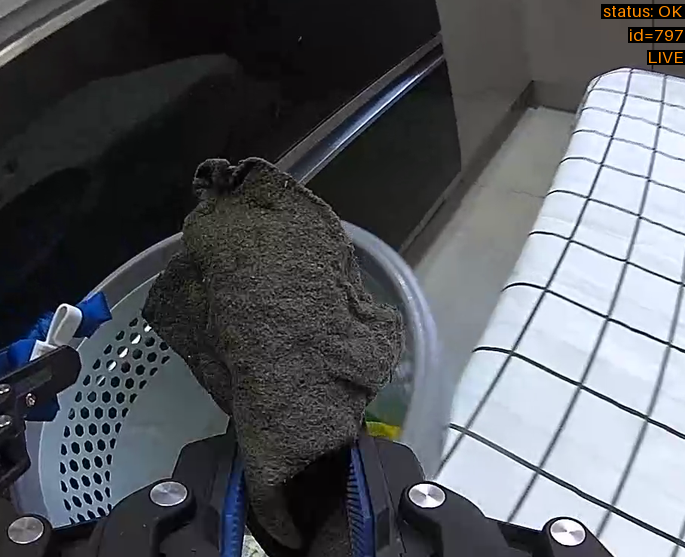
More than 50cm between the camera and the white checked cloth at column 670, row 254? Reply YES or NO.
NO
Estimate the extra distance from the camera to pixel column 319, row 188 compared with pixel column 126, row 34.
about 26.3cm
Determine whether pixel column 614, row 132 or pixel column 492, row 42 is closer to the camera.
pixel column 614, row 132
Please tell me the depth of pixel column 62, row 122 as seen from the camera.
about 30.6cm
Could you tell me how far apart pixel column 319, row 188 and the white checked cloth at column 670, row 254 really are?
about 43.1cm
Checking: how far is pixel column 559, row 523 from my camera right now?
about 6.8cm
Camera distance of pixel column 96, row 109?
about 32.7cm
